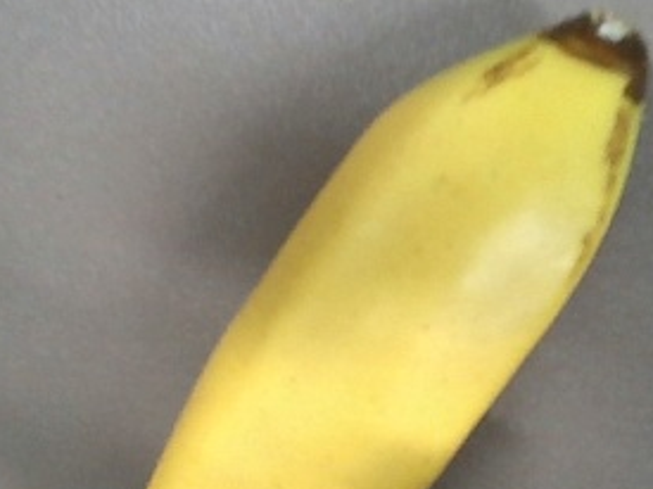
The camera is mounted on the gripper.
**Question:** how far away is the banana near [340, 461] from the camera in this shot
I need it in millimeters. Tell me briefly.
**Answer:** 121 millimetres.

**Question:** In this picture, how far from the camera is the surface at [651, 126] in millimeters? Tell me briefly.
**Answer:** It's roughly 144 millimetres from the lens.

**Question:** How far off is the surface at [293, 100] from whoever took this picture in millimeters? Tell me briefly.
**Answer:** The surface at [293, 100] sits about 149 millimetres away.

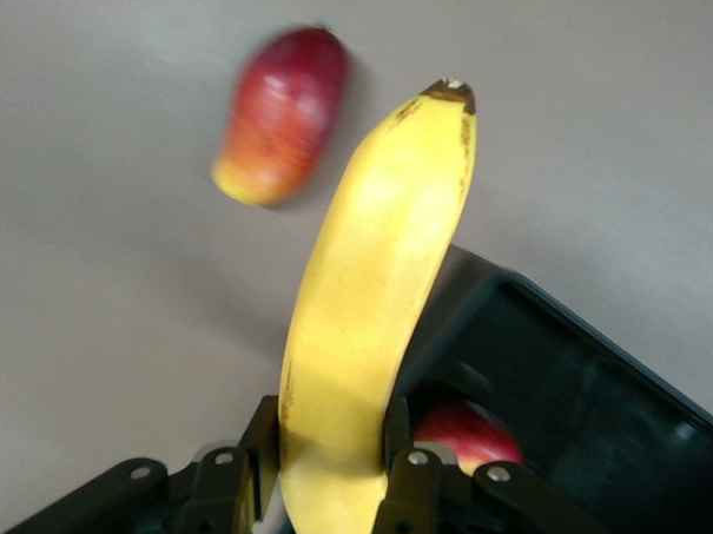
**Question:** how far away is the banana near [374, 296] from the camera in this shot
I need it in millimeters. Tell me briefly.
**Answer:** 124 millimetres.

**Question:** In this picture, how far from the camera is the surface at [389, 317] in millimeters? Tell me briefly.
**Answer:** It's roughly 126 millimetres from the lens.

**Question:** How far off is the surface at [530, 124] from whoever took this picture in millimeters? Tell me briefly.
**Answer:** The surface at [530, 124] sits about 313 millimetres away.

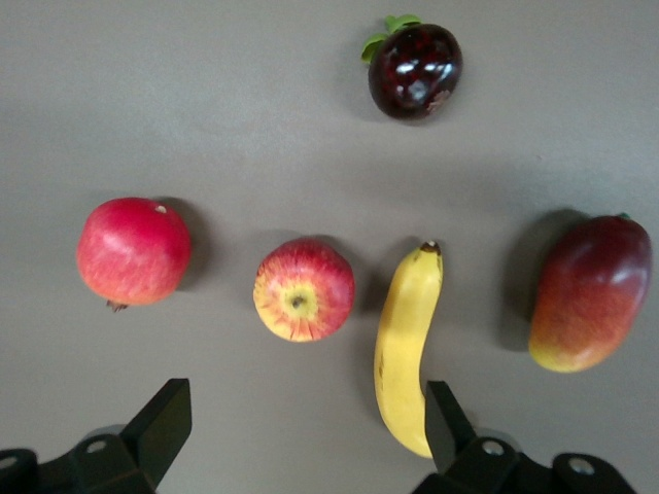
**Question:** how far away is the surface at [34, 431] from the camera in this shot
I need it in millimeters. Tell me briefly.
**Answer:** 387 millimetres.

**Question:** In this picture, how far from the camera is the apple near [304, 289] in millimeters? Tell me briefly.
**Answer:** It's roughly 270 millimetres from the lens.

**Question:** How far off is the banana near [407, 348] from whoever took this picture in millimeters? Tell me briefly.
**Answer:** The banana near [407, 348] sits about 303 millimetres away.

